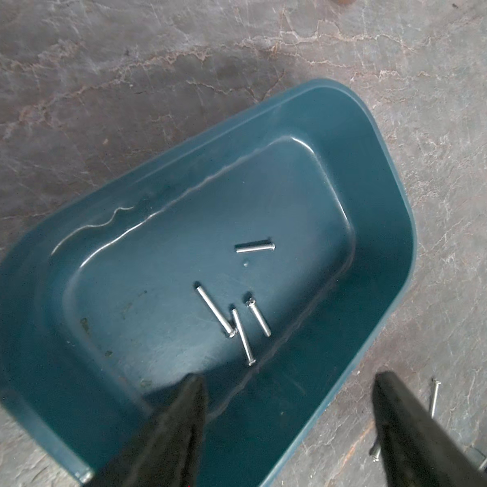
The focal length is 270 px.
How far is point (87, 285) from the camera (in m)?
0.157
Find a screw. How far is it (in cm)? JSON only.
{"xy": [252, 301], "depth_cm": 20.9}
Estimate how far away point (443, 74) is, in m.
0.386
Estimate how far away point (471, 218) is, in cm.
41.2
